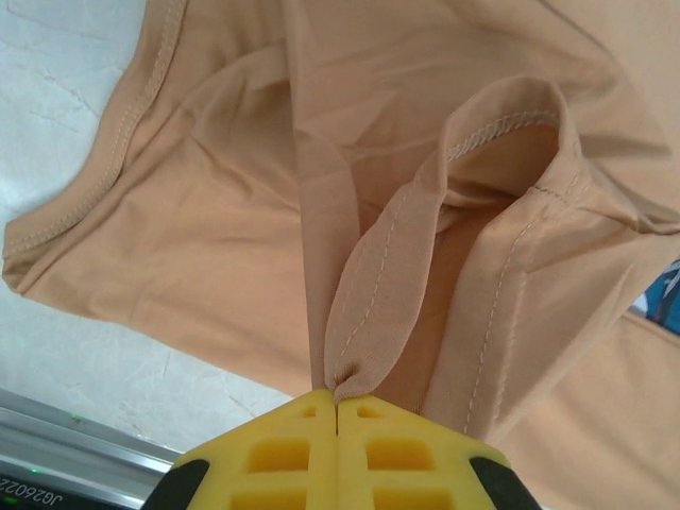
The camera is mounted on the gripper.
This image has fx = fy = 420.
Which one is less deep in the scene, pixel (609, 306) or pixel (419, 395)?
pixel (419, 395)

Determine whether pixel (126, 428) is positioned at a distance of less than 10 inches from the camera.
yes

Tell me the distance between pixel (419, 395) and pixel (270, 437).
about 3.2 inches

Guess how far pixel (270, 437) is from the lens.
about 2.8 inches

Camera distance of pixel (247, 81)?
about 6.3 inches

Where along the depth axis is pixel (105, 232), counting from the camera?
about 6.9 inches

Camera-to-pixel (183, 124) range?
about 6.5 inches

